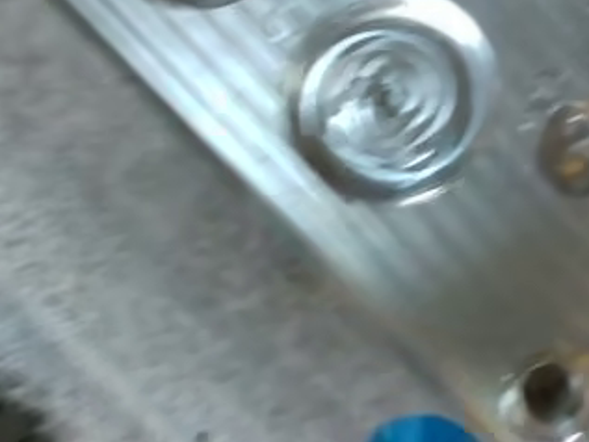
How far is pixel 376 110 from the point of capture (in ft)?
0.730

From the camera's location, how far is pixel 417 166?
0.222 metres

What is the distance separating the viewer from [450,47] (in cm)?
21.9

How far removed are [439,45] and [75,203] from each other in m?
0.109

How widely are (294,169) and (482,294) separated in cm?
4.4

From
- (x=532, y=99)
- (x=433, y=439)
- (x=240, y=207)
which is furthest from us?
(x=240, y=207)

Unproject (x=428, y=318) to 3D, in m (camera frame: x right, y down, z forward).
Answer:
(0.026, 0.019, 0.222)

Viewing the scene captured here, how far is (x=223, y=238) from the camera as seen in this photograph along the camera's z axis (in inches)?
11.12

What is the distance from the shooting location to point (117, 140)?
0.284 meters

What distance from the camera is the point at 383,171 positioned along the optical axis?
0.730 ft

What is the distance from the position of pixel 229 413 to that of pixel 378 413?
38 millimetres

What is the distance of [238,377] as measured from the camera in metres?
0.284

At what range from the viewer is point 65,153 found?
28.5cm

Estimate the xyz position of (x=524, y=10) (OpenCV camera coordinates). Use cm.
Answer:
(4.4, -4.0, 21.8)

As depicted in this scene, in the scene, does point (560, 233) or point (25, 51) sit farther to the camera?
point (25, 51)

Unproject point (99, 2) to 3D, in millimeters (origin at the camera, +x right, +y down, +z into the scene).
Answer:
(-38, -42, 226)

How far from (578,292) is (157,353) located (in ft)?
0.374

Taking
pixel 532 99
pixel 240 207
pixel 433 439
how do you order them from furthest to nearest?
1. pixel 240 207
2. pixel 532 99
3. pixel 433 439

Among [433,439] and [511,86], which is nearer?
[433,439]

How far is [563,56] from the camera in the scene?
21.7cm

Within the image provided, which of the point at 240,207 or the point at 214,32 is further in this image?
the point at 240,207

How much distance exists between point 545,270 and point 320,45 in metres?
0.062
